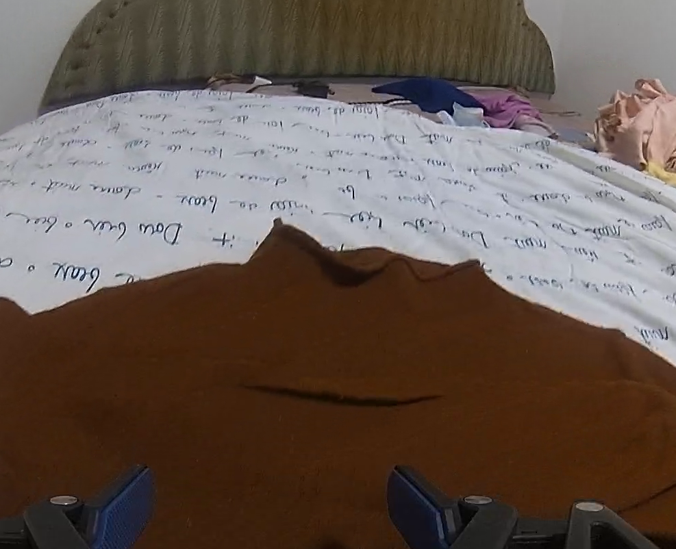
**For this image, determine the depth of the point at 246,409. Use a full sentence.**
The distance from the camera to the point at 246,409 is 22.9 centimetres.

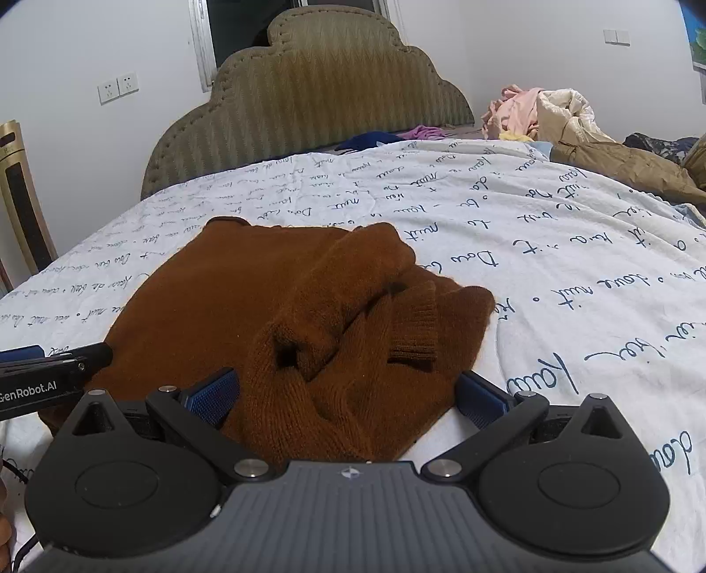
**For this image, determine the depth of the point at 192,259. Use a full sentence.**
The distance from the camera to the point at 192,259 is 26.0 centimetres.

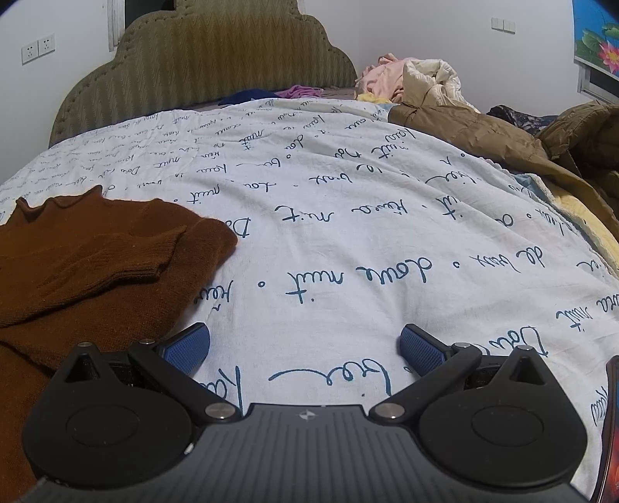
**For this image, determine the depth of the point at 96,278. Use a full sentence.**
The distance from the camera to the point at 96,278 is 13.8 centimetres.

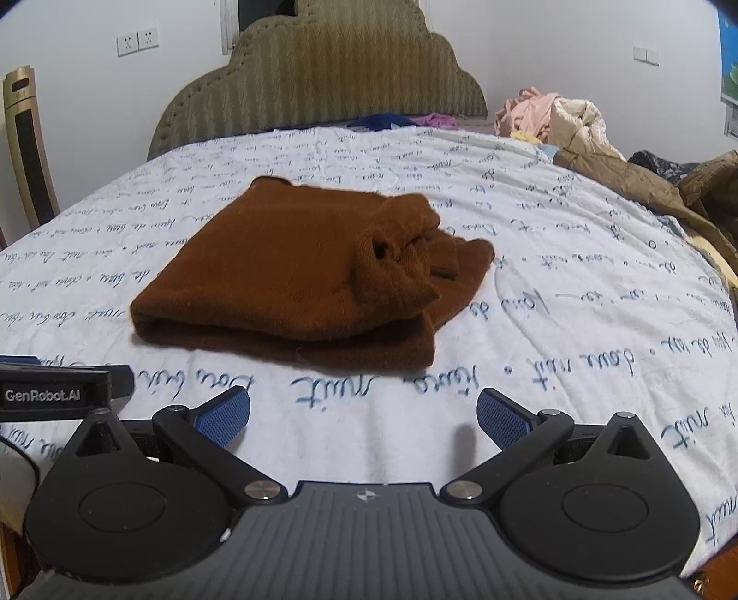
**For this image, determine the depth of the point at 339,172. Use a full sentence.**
The distance from the camera to the point at 339,172 is 52.9 centimetres.

